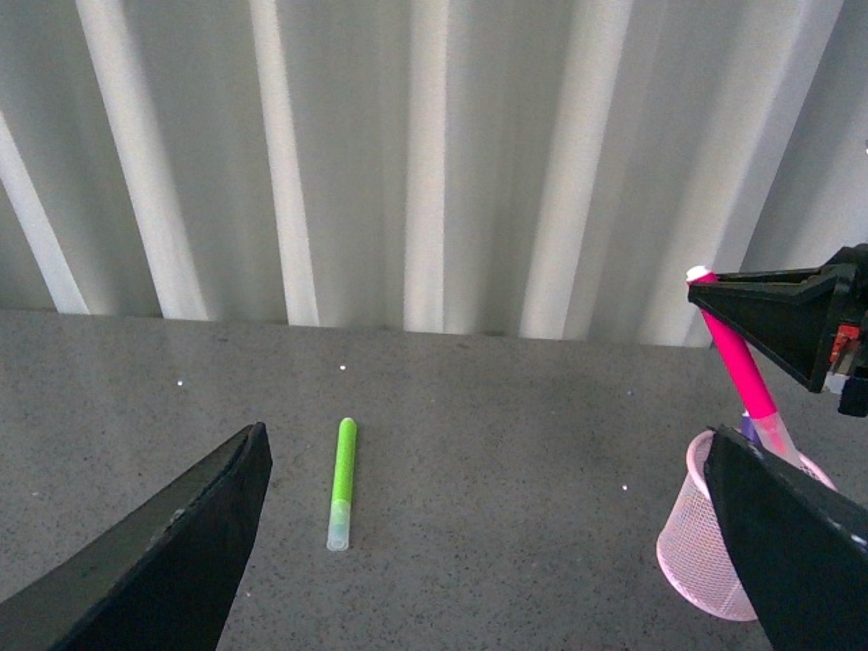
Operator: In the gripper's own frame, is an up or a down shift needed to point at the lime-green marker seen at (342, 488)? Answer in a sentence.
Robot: In the gripper frame, the vertical direction toward the lime-green marker seen at (342, 488) is down.
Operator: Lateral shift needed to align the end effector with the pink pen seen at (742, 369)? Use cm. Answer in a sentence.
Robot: To line the gripper up with the pink pen seen at (742, 369), it needs to move 15.7 centimetres right.
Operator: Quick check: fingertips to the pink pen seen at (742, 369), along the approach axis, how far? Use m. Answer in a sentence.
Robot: The fingertips would draw level with the pink pen seen at (742, 369) after a forward move of 0.164 metres.
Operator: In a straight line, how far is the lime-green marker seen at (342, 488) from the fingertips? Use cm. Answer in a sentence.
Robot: Measured from the fingertips, the lime-green marker seen at (342, 488) is 36.0 centimetres away.
